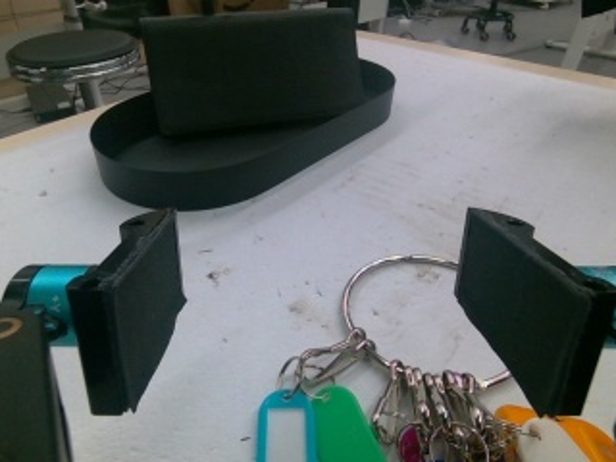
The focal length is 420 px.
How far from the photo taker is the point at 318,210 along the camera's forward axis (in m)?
0.28

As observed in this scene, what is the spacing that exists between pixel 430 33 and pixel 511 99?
10.191ft

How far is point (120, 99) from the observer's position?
206.6 cm

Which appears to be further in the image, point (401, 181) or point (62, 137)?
point (62, 137)

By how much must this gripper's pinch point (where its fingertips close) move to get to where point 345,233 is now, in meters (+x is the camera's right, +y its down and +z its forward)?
(0.020, -0.006, 0.147)

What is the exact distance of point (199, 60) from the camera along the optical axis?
1.110ft

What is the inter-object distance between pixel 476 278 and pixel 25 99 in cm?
248.3

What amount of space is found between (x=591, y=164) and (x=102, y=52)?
1036 millimetres

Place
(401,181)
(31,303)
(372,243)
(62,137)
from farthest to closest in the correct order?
1. (62,137)
2. (401,181)
3. (372,243)
4. (31,303)

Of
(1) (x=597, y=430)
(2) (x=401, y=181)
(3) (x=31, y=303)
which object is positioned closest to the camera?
(3) (x=31, y=303)

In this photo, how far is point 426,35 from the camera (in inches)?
123.16

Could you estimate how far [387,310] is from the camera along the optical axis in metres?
0.21

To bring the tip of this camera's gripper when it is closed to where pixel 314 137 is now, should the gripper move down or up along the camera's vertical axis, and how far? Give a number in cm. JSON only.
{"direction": "up", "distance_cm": 7.7}

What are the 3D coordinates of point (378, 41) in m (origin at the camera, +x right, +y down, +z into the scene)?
(0.110, -0.298, 0.663)

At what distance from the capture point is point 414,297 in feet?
0.72

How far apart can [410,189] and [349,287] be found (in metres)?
0.12

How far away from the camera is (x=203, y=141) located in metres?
0.35

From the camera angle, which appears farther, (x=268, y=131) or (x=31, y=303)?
(x=268, y=131)

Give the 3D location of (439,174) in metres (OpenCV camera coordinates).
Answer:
(0.099, -0.043, 0.321)

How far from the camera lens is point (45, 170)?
31.1cm

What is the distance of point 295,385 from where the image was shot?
0.17 metres

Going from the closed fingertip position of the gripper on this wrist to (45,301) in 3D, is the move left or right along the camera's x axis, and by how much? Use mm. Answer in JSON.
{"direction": "left", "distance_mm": 53}

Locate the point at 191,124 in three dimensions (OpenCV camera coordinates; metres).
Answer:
(-0.098, -0.090, 0.345)

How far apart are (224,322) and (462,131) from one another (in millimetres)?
288

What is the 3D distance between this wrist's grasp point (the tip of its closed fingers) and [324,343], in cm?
9.3

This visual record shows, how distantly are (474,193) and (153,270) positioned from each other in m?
0.27
